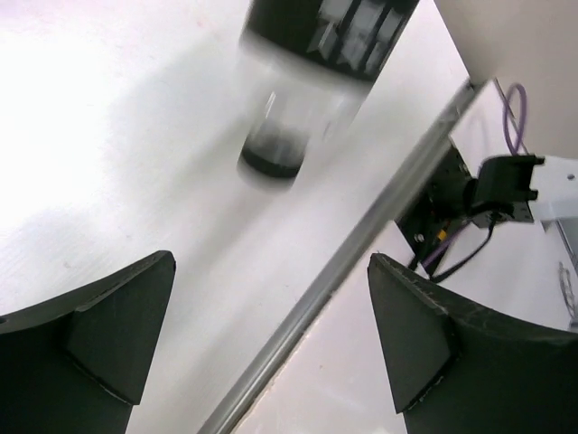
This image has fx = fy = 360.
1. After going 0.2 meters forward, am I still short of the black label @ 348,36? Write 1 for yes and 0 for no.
0
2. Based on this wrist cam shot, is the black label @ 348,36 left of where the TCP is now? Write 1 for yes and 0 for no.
0
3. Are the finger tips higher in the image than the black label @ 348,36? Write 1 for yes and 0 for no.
0
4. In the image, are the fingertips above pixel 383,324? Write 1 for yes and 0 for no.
1
